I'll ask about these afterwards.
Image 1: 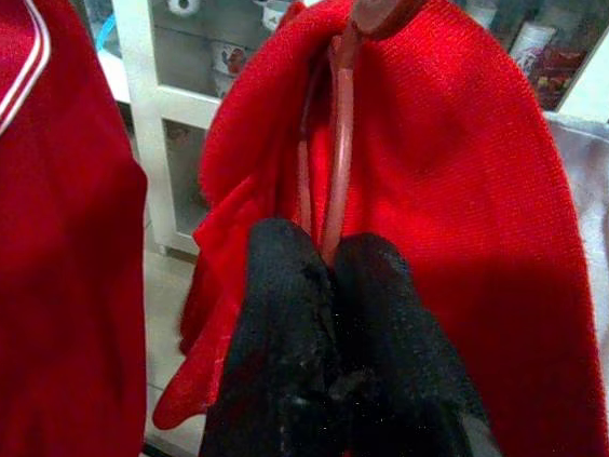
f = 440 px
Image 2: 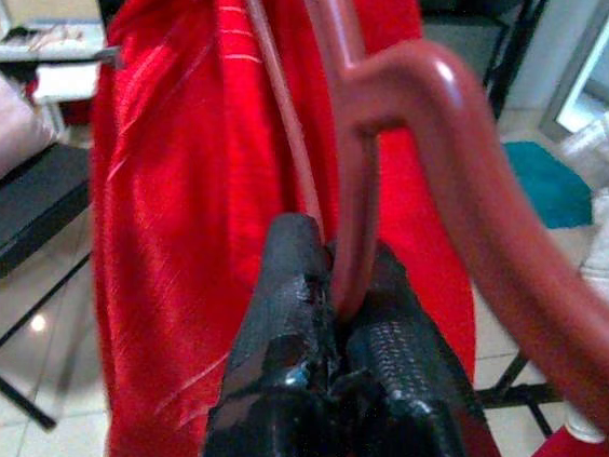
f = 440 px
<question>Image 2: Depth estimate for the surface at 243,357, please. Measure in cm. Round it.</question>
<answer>6 centimetres</answer>
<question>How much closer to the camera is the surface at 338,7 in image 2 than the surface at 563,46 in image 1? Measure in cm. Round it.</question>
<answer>48 centimetres</answer>
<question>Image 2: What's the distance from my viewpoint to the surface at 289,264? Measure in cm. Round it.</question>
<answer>7 centimetres</answer>
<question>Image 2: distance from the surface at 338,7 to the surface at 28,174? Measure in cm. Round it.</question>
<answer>94 centimetres</answer>
